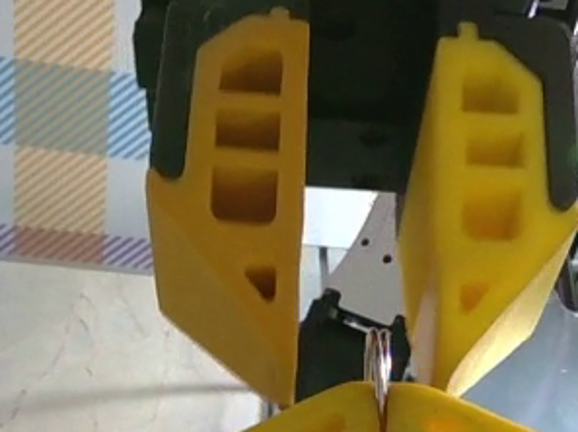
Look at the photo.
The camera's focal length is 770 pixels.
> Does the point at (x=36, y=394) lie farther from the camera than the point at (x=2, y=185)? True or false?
false
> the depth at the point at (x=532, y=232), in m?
0.125
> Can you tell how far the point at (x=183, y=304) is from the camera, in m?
0.129
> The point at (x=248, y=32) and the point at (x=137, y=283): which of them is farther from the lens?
point at (x=137, y=283)
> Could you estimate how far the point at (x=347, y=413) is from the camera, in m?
0.085
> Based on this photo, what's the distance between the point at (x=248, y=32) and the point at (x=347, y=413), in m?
0.078
